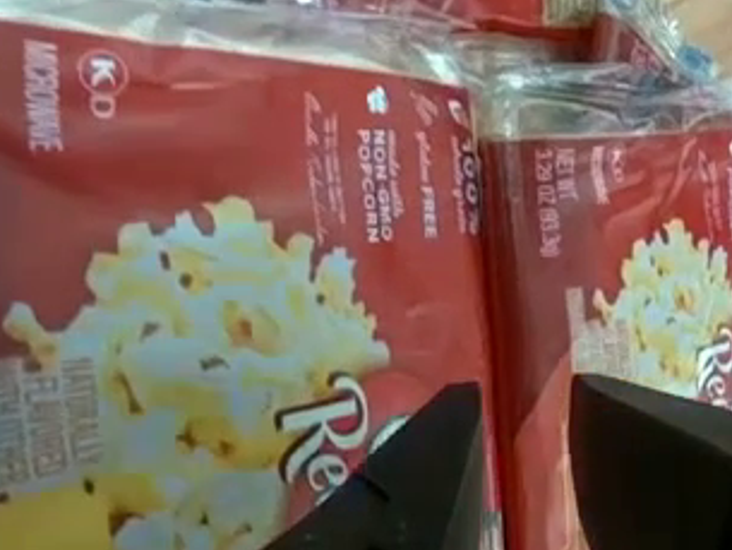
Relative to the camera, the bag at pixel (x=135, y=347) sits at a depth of 9.2 centimeters.
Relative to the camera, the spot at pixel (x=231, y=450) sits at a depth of 10.0 centimeters.
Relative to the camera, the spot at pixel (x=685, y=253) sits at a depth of 16.5 centimeters.
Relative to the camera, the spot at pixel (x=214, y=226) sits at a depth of 9.9 centimeters.
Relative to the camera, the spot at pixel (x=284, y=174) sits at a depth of 10.5 centimeters.
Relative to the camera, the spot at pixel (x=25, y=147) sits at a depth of 8.5 centimeters.
